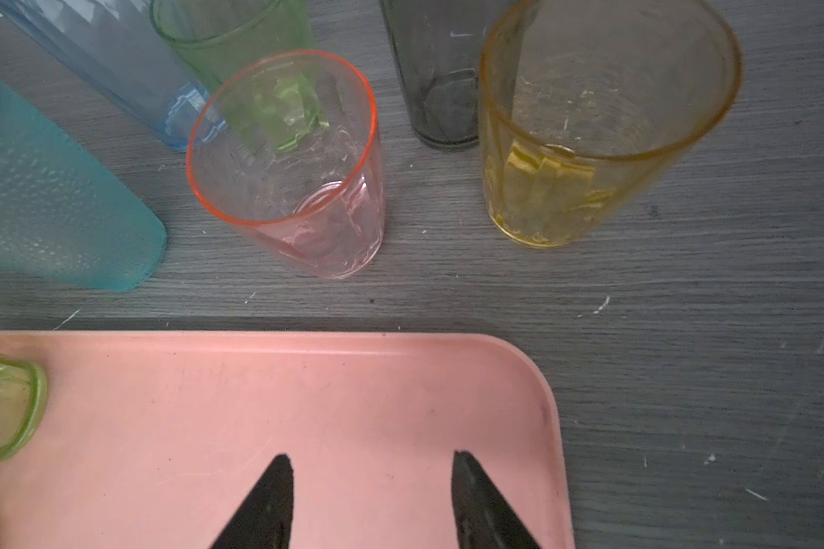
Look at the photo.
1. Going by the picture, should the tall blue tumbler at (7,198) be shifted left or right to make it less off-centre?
right
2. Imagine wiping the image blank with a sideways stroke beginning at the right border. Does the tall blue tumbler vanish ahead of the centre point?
no
